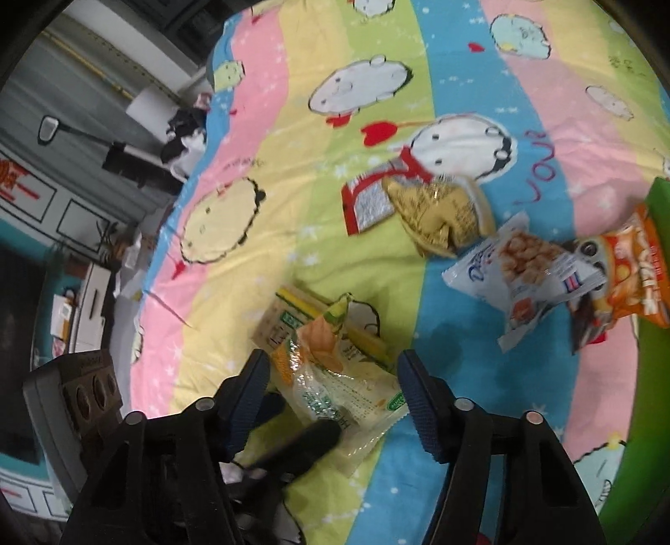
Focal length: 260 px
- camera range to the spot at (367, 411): 11.8 centimetres
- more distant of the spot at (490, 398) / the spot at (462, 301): the spot at (462, 301)
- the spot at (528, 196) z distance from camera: 14.6 centimetres
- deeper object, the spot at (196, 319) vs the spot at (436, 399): the spot at (196, 319)
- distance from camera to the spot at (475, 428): 6.1 centimetres
